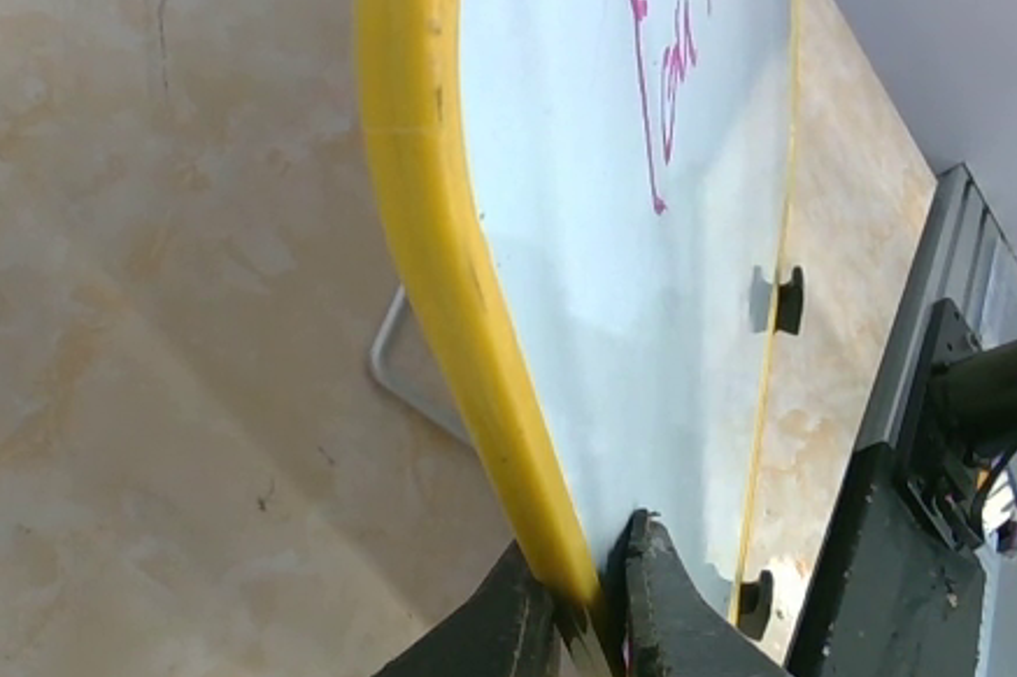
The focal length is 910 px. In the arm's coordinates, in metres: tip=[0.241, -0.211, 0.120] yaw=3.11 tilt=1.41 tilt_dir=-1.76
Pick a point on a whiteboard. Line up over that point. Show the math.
Whiteboard: at (627, 80)
Going straight down, the gripper lands at: (290, 656)
Offset right in the picture ≈ -0.036 m (as if seen from straight overhead; perspective puts the point's pixel right of the landing spot)
Offset up in the picture ≈ 0.042 m
Picture right, in the arm's axes = (cos(yaw), sin(yaw)) = (cos(3.11), sin(3.11)) = (-1.000, 0.032)
Picture up, in the arm's axes = (-sin(yaw), cos(yaw)) = (-0.032, -1.000)
Move = offset right * picture right + offset up * picture up = -0.036 * (-1.000, 0.032) + 0.042 * (-0.032, -1.000) = (0.035, -0.043) m
Goal = tip + move = (0.241, -0.211) + (0.035, -0.043) = (0.276, -0.254) m
Length of the move = sqrt(0.035^2 + (-0.043)^2) = 0.055 m
Lined up to begin with (within 0.02 m)? 0.055 >= 0.02, so no
